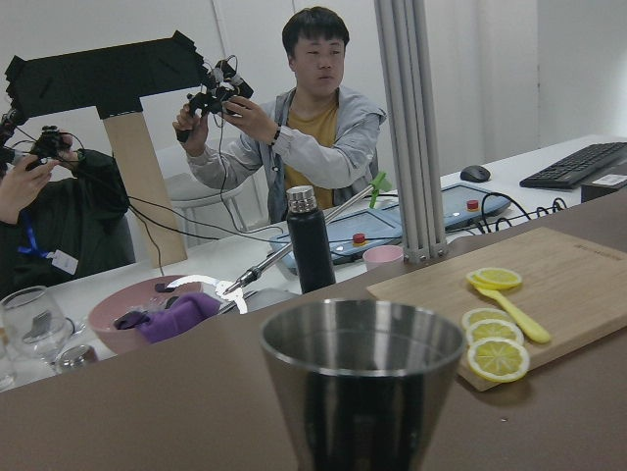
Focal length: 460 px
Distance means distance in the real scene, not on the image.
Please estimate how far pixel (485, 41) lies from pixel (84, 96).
It's about 6.9 ft.
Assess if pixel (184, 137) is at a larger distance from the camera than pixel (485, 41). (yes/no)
No.
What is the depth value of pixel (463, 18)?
Pixel (463, 18) sits about 8.1 ft away.
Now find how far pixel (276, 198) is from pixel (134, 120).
Straight line: 2.0 ft.
